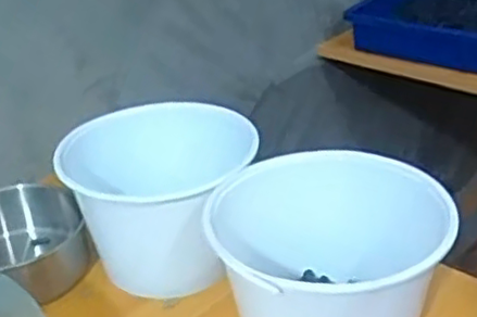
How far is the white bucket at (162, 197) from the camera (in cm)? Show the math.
Edge pixels: (52, 158), (255, 157)
True size ≈ 17.6 cm
Apparent size = √((255 - 52)² + (158 - 157)²) = 203 px
Focal length ≈ 720 px
Depth = focal length · true size / apparent size = 720 · 17.6 / 203 = 62.4 cm
